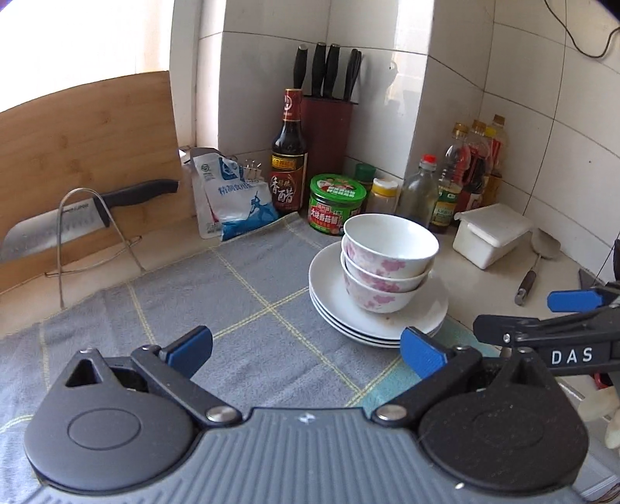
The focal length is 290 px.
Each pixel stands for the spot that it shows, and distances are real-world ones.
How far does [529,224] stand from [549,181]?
24.3 cm

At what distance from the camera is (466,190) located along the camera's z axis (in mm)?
565

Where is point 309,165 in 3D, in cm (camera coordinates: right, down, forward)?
(0.7, -17.9, 54.2)

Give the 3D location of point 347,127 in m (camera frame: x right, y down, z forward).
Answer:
(0.083, -0.266, 0.544)

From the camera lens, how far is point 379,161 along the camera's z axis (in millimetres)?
552

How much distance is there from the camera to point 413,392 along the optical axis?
0.221ft

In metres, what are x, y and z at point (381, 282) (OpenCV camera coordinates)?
(0.078, 0.025, 0.292)

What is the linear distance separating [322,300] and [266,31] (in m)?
0.498

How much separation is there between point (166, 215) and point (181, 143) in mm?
233

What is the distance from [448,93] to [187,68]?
21.42 inches

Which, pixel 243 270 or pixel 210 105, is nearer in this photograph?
pixel 243 270

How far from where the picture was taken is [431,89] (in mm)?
439

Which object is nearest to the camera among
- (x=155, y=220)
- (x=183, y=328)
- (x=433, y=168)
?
(x=183, y=328)

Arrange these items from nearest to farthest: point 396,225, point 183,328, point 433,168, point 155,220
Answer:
point 183,328 → point 396,225 → point 155,220 → point 433,168

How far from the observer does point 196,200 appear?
18.71 inches

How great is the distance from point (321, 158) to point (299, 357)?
0.393 meters

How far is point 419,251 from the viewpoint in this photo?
330mm

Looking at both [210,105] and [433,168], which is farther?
[210,105]

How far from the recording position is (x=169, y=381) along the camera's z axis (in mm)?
73

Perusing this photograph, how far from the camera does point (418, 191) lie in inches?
17.93

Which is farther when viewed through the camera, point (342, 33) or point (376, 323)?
point (342, 33)

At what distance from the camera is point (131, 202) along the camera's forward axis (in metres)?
0.346

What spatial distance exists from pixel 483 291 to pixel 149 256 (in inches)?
22.04
